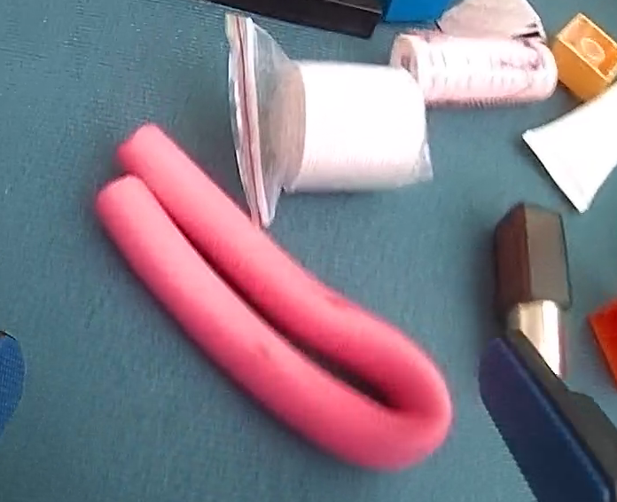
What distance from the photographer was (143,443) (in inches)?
4.93

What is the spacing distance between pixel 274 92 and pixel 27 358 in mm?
98

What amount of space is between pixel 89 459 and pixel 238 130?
9.5 centimetres

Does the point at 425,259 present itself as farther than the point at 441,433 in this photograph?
Yes

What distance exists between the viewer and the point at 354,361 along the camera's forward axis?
137 mm

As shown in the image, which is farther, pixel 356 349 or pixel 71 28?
pixel 71 28

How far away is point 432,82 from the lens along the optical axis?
18.5cm

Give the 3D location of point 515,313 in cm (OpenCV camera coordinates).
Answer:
(6.3, 2.0, 15.6)

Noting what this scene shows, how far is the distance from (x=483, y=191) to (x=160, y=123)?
116 millimetres

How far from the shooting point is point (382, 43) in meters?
0.216

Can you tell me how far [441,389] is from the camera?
0.133 meters

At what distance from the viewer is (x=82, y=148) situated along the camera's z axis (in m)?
0.158

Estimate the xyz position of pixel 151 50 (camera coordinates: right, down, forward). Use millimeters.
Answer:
(-57, -73, 184)

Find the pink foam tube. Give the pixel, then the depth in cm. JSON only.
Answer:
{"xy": [261, 291], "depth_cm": 13.9}

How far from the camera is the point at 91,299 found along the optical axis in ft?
0.452

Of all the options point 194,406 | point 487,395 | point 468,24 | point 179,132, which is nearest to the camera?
point 487,395

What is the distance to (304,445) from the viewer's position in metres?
0.135

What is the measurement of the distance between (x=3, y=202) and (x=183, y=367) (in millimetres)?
72
